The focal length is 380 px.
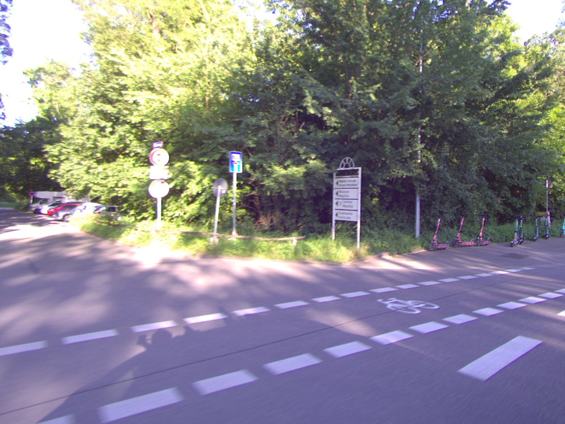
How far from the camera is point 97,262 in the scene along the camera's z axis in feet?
32.4

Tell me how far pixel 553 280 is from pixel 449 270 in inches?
83.1

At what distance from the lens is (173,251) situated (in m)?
11.9

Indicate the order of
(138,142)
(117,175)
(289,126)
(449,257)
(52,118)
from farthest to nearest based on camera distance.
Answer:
1. (52,118)
2. (138,142)
3. (117,175)
4. (289,126)
5. (449,257)

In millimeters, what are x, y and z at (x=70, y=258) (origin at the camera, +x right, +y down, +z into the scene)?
(-5719, 1199, 10619)

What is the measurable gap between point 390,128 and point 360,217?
160 inches

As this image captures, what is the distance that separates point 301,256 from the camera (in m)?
10.5

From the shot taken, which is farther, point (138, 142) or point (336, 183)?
point (138, 142)

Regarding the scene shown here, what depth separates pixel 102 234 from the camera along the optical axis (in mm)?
16887

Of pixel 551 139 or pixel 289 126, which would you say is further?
pixel 551 139

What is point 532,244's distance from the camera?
48.0ft

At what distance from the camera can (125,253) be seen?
11.4m

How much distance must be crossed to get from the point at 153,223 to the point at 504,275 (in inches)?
499

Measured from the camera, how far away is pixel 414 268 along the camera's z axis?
30.5 feet

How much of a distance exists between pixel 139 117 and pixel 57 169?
598 centimetres

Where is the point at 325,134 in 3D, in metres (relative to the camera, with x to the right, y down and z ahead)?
(1.45, -2.53, 12.70)

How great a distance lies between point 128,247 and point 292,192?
5845 millimetres

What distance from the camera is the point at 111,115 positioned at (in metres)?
19.1

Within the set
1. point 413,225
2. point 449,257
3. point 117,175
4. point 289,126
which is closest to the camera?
point 449,257

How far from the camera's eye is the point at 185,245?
1210cm

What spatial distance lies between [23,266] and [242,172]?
24.1 ft

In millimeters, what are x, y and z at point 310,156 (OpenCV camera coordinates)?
(922, -1748, 12380)
